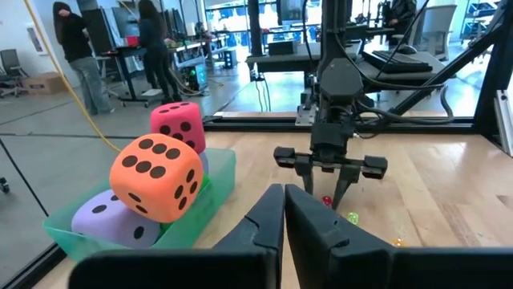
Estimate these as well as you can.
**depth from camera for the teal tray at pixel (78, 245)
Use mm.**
Approximately 332 millimeters.

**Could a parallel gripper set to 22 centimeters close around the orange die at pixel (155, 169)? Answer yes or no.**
Yes.

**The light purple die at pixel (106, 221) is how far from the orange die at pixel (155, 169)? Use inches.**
It's about 4 inches.

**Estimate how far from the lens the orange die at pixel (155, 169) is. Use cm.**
28 centimeters or so.

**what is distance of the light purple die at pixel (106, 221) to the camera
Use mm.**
The depth is 321 millimeters.

